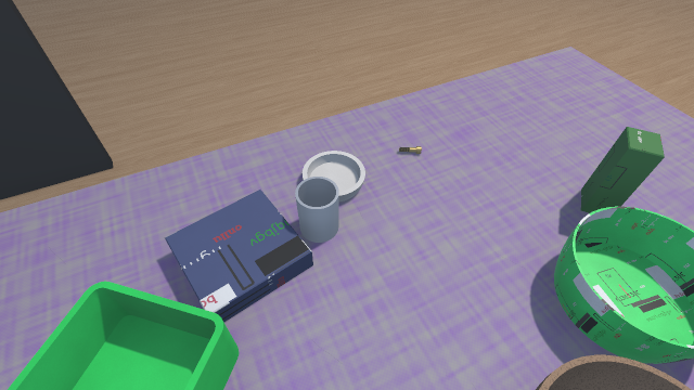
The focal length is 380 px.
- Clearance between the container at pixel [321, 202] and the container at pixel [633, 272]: 17.2 cm
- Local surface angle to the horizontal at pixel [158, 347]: 0 deg
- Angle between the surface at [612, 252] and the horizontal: 0 deg
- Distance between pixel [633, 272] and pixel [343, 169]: 25.8 cm
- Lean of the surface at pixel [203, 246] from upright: 90 deg
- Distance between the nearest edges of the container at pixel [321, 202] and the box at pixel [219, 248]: 0.9 cm
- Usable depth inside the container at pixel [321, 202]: 4.4 cm
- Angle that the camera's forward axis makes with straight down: 41 deg
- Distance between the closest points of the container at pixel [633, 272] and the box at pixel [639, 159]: 2.6 cm
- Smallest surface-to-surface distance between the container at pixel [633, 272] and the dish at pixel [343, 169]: 17.0 cm
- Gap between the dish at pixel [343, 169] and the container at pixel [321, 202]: 0.9 cm
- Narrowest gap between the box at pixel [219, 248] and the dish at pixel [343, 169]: 3.9 cm
